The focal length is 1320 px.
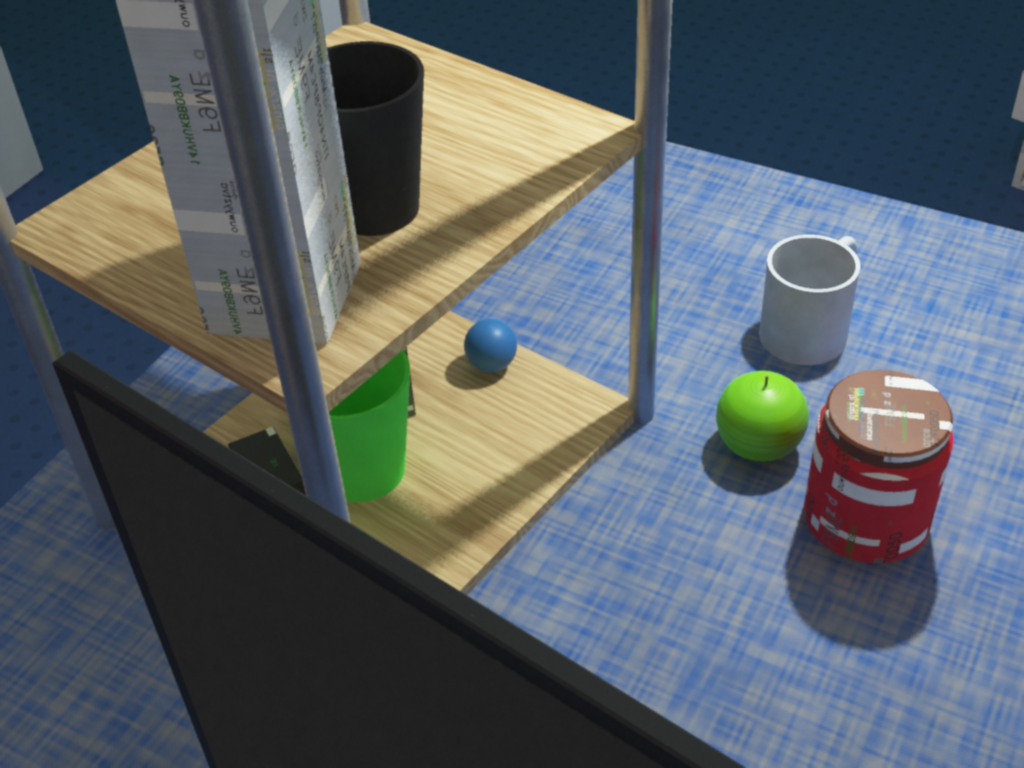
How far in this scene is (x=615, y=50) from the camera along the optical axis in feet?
10.105

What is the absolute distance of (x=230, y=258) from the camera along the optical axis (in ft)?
2.240

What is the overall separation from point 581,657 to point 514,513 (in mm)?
125

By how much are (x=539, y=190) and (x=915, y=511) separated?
33.3cm

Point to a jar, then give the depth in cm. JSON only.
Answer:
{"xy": [878, 465], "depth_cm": 85.4}

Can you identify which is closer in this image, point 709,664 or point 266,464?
point 709,664

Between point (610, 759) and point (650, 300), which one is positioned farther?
point (650, 300)

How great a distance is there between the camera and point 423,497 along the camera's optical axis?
969 mm

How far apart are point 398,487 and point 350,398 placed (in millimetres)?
76

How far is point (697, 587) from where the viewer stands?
0.914m

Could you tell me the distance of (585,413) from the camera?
102.4 cm

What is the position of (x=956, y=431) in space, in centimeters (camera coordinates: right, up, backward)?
(34.0, -3.6, -100.9)

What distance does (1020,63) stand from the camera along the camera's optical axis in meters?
2.962

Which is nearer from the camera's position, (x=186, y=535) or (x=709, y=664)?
(x=186, y=535)

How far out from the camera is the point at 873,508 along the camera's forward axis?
2.877 ft

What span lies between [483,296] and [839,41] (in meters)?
2.192

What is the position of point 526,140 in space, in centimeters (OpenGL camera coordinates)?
(0.9, 15.7, -84.9)

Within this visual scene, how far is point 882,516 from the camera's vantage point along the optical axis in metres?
0.881

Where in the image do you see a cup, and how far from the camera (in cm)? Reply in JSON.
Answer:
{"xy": [380, 131], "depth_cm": 72.5}
